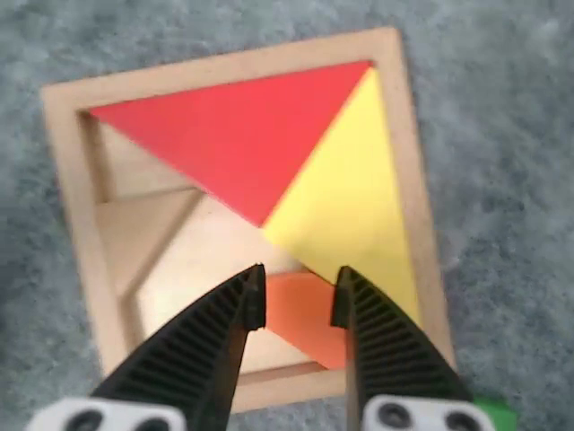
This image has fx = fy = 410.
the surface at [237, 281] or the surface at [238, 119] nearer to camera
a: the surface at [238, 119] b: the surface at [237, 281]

b: the surface at [237, 281]

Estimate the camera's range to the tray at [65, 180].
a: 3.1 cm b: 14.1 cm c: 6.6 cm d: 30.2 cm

b: 14.1 cm

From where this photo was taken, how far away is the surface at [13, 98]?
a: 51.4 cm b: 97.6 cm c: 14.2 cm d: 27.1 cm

c: 14.2 cm

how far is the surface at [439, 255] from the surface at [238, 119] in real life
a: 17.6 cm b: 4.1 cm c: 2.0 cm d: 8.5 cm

d: 8.5 cm

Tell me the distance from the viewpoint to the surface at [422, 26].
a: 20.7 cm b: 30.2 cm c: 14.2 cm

c: 14.2 cm

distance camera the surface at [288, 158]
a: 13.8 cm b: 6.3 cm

a: 13.8 cm

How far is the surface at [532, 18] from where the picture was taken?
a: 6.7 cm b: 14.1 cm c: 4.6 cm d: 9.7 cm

b: 14.1 cm

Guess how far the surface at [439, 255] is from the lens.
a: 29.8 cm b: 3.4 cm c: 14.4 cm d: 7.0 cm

c: 14.4 cm

